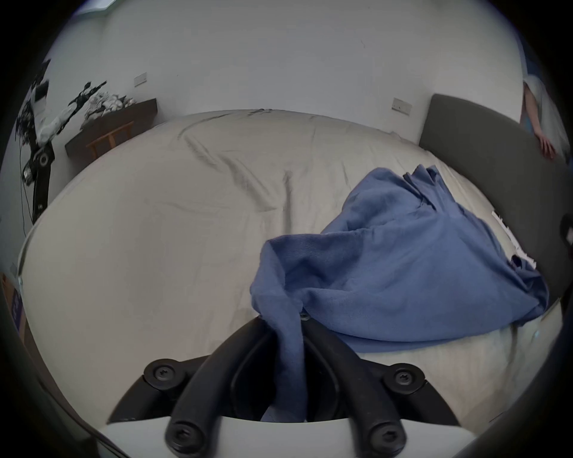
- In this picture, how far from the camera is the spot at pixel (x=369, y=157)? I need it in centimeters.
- 41.9 cm
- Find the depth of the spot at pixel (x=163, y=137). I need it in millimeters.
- 506 mm
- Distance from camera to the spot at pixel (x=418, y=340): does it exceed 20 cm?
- no
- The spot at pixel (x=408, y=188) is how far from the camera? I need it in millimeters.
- 281 mm
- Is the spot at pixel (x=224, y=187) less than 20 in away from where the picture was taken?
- yes
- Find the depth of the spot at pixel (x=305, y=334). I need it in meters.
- 0.075 m
